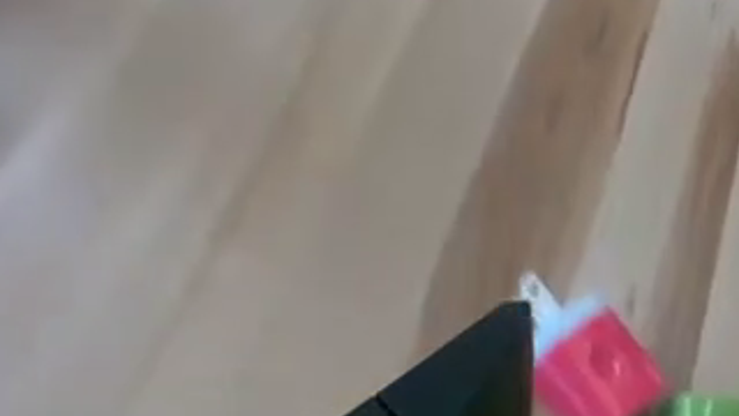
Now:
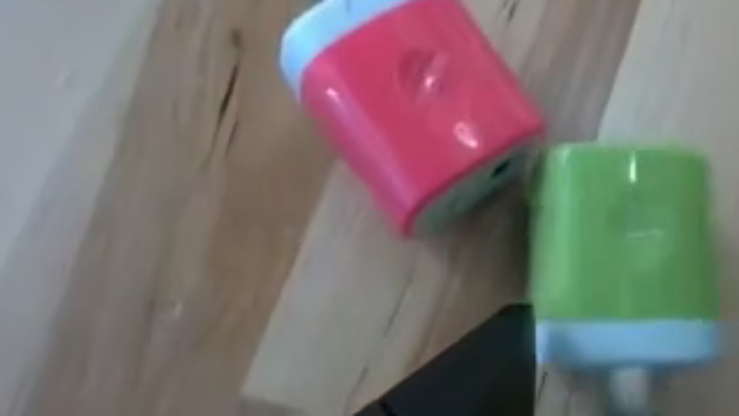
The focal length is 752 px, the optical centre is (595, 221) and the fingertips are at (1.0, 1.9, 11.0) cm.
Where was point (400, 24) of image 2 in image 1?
[585, 332]
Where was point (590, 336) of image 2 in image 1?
out of view
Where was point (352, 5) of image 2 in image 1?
[560, 323]
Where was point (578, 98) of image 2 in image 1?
[676, 362]
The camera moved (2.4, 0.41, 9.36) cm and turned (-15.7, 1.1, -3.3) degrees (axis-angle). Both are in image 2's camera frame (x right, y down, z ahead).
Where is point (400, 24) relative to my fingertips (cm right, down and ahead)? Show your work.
Same point in image 1: (585, 332)
Lens distortion: small
With the camera's turn undone = (585, 332) rotated by (15.7, -1.1, 3.3) degrees = (570, 124)
Shift in x = 570 - 400 = 170 px
Pixels from centre = 570 - 595 = -25 px
Depth = (focal length * move right - pixels from centre * move ahead) / shift = (752 * 2.4 - (-25) * 9.36) / 170 = (1804.8 - (-234)) / 170 = 2038.8 / 170 = 12.0 cm
Right of the camera = (x - centre x) * depth / focal length = (400 - 595) * 12.0 / 752 = -3.1 cm
Down from the camera = (y - centre y) * depth / focal length = (24 - 221) * 12.0 / 752 = -3.1 cm
From the fingertips = (right, down, depth) - fingertips = (-3.1, -3.1, 12.0) - (1.0, 1.9, 11.0) = (-4.1, -5.0, 1.0) cm
Between the fingers? no
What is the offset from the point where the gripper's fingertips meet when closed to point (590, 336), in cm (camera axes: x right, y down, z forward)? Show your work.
Same point in image 1: out of view, so can't triangulate
Depth ≈ 11.3 cm
Right of the camera = (x - centre x) * depth / focal length = (590 - 595) * 11.3 / 752 = -0.1 cm
Down from the camera = (y - centre y) * depth / focal length = (336 - 221) * 11.3 / 752 = 1.7 cm
From the fingertips = (right, down, depth) - fingertips = (-0.1, 1.7, 11.3) - (1.0, 1.9, 11.0) = (-1.1, -0.2, 0.3) cm
Between the fingers? yes
